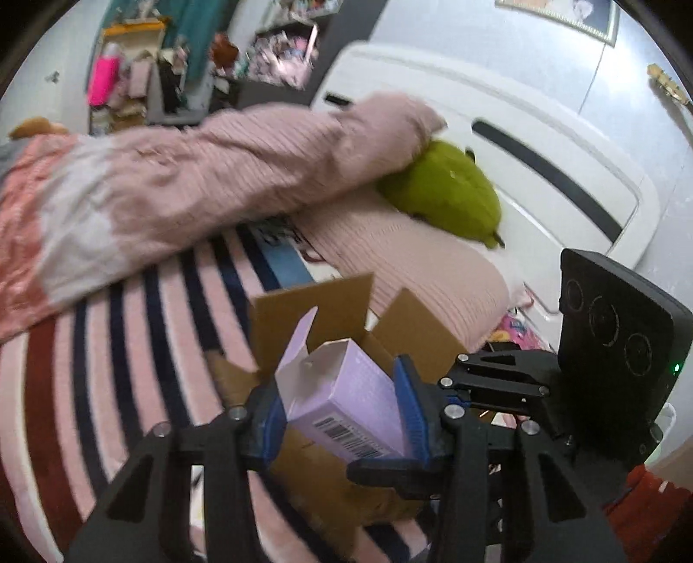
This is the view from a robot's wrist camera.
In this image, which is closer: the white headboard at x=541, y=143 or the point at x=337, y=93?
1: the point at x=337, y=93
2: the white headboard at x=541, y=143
2
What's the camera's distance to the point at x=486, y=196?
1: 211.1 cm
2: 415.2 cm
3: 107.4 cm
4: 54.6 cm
4
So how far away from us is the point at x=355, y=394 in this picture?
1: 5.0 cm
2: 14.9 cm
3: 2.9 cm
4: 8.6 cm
4
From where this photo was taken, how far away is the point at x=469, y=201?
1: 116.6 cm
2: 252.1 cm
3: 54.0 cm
3
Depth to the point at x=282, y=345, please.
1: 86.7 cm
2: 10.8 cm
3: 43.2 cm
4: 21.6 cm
4
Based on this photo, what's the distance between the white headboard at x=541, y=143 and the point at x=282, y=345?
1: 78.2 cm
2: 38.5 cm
1
